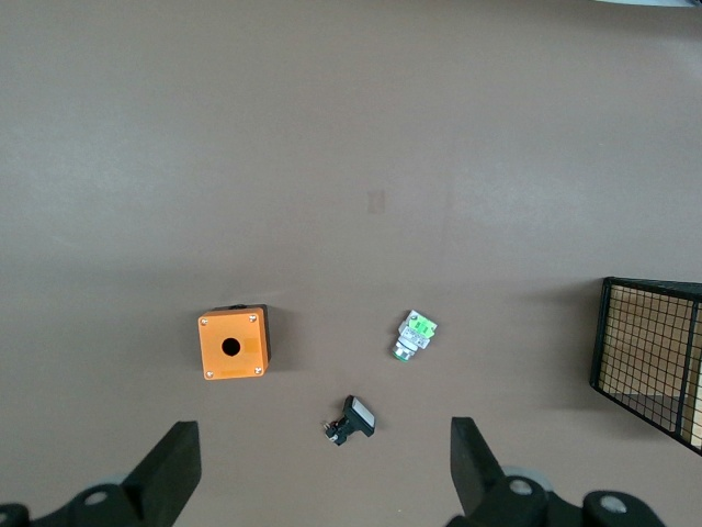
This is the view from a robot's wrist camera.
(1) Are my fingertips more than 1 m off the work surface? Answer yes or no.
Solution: no
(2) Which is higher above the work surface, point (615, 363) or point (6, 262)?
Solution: point (615, 363)
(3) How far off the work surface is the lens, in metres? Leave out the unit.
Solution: 0.557
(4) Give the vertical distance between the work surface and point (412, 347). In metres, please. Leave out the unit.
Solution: 0.025
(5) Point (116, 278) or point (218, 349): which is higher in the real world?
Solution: point (218, 349)
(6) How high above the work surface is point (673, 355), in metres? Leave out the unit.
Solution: 0.123
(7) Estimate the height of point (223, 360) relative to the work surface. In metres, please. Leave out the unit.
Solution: 0.062
